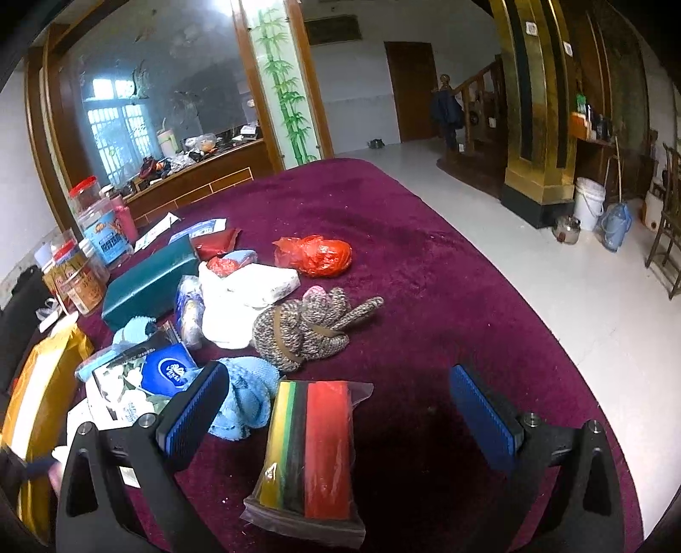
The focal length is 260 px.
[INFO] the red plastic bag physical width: 4.1 cm.
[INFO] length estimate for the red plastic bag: 7.4 cm.
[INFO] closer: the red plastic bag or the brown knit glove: The brown knit glove.
